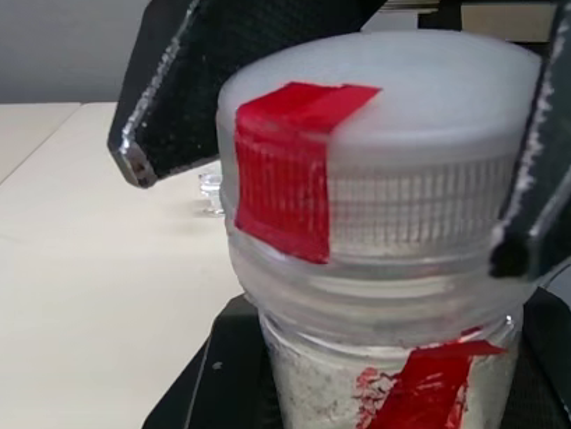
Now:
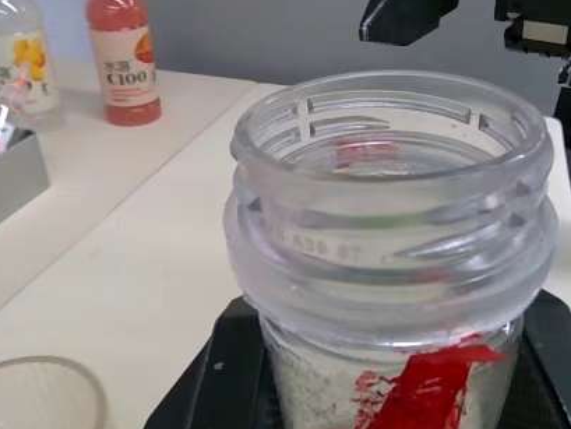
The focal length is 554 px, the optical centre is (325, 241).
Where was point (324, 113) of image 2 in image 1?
moved
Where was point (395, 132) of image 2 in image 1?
moved
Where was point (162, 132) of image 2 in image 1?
out of view
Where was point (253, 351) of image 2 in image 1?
on the gripper
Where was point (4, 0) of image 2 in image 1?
out of view
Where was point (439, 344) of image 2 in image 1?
moved
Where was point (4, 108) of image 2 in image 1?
out of view
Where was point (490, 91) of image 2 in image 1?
moved
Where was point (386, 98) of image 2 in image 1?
moved
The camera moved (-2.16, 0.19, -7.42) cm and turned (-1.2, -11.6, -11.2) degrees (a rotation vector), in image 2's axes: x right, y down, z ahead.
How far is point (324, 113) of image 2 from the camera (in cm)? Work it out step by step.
In image 1: it moved, so can't triangulate
Depth by eye ≈ 7.4 cm
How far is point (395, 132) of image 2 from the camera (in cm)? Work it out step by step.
In image 1: it moved, so can't triangulate
Depth by eye ≈ 7.5 cm
